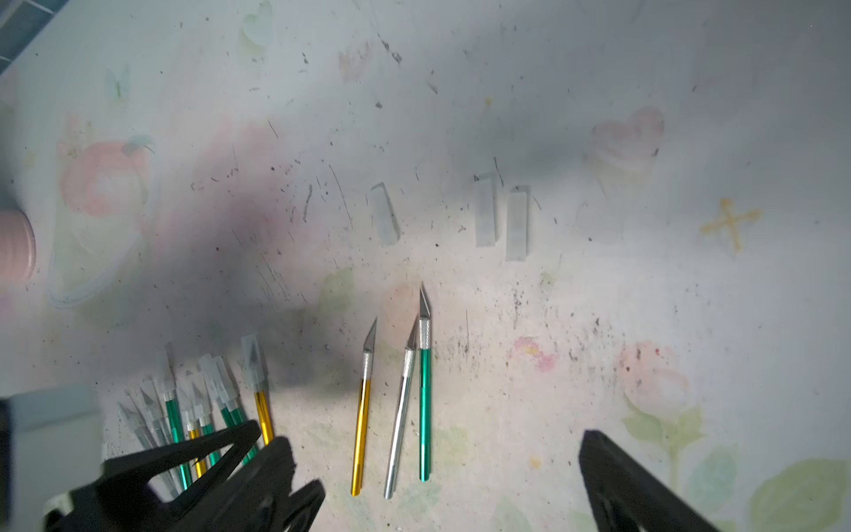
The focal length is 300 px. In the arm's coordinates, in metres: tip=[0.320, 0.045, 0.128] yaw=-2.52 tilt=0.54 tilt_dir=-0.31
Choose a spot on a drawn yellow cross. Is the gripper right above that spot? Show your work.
Drawn yellow cross: pixel (728, 220)
Going straight down, the gripper lands at: (489, 347)
Offset right in the image ≈ 0.128 m
Offset up in the image ≈ 0.078 m
Image right, in the arm's axes = (cos(yaw), sin(yaw)) = (cos(-2.52), sin(-2.52)) = (-0.813, -0.582)
Image up, in the arm's axes = (-sin(yaw), cos(yaw)) = (0.582, -0.813)
Move = offset right × image right + offset up × image up = 0.128 × (-0.813, -0.582) + 0.078 × (0.582, -0.813) = (-0.059, -0.138) m
Target = tip + move = (0.320, 0.045) + (-0.059, -0.138) = (0.261, -0.093) m
Length of the move = √((-0.059)² + (-0.138)²) = 0.150 m
Lined up (within 0.02 m)? 0.150 ≥ 0.02, so no
